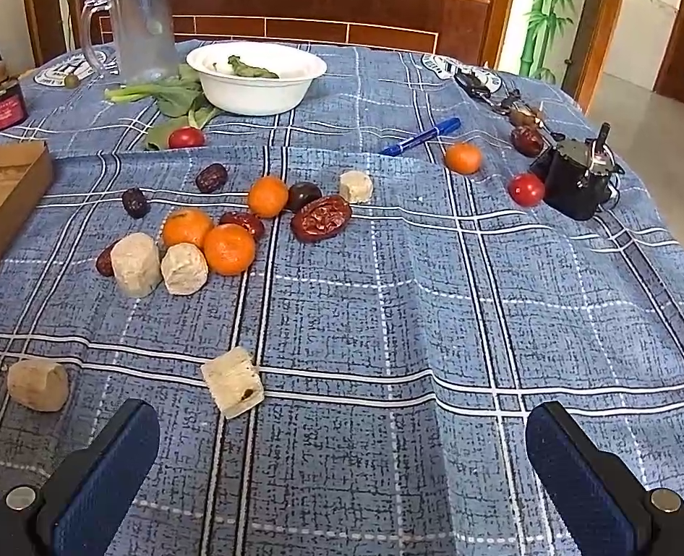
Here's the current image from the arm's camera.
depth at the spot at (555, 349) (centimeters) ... 25.4
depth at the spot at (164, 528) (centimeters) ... 16.8
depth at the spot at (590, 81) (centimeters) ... 85.7
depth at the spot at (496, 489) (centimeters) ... 19.2
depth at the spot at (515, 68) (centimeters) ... 99.0
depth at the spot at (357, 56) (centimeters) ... 58.4
